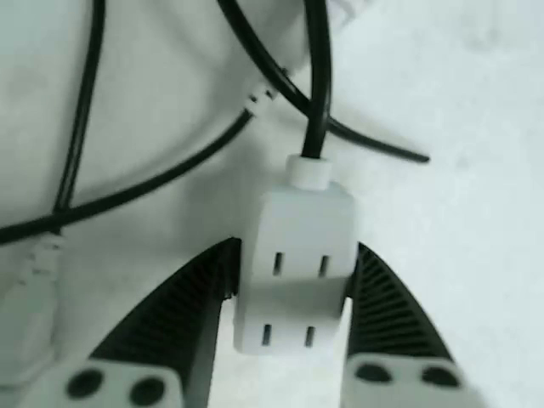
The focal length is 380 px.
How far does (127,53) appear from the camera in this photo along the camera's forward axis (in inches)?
5.02

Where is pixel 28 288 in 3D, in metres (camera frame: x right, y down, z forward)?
(-0.078, 0.029, 0.126)

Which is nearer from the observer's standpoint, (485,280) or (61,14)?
(61,14)

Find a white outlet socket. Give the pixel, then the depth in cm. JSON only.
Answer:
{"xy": [297, 254], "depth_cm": 10.9}

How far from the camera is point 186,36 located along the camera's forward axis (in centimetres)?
13.0

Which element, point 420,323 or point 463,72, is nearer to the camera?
point 420,323

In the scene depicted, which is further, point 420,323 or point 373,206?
point 373,206

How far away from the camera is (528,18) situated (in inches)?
5.81

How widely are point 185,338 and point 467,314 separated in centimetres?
12.3

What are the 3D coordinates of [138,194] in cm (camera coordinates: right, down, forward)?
(-4.2, -0.1, 12.5)

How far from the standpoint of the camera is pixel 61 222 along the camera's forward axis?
122 mm

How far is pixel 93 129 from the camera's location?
129 mm

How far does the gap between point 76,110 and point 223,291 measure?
7.7 cm

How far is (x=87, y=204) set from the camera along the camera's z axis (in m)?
0.123

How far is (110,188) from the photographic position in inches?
5.23

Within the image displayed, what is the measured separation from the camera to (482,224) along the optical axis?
154 mm

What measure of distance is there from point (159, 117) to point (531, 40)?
145mm
